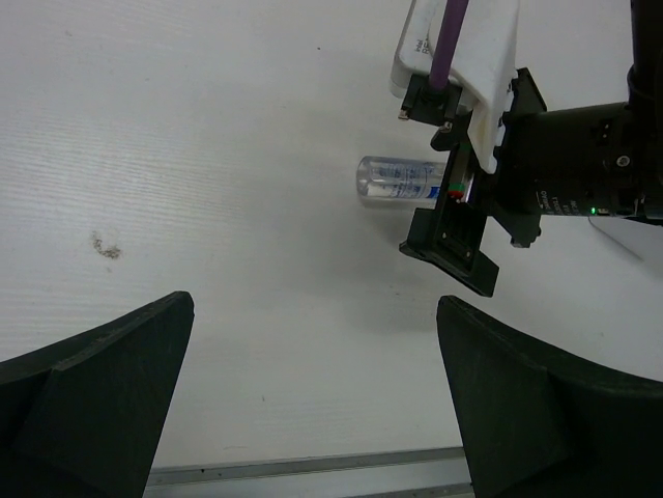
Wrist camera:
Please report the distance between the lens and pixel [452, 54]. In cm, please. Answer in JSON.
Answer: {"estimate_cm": 15.2}
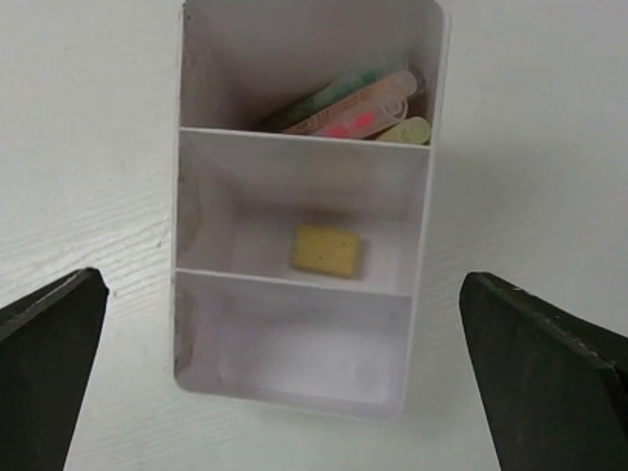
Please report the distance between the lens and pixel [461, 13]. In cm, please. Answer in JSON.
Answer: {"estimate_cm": 34.4}
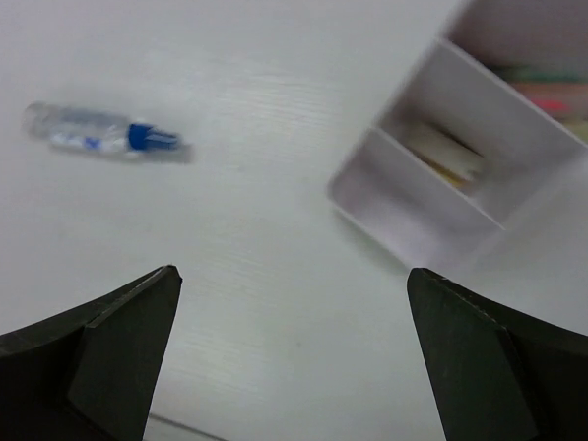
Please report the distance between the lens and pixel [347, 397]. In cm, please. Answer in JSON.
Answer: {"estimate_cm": 30.0}
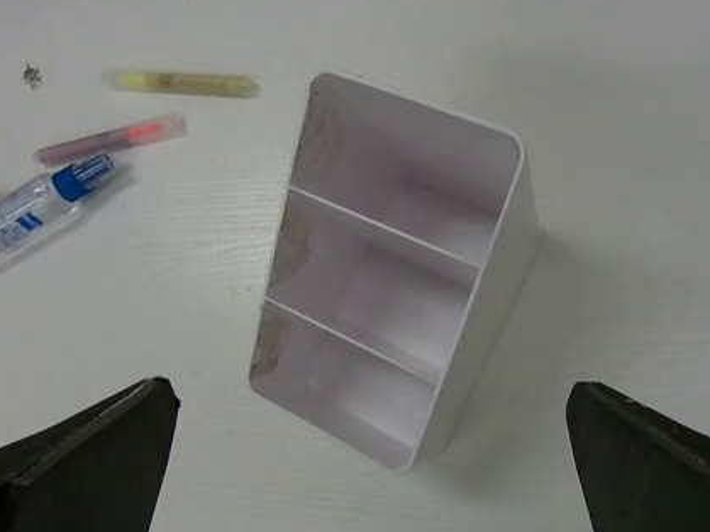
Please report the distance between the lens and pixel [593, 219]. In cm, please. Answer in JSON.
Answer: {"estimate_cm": 35.6}
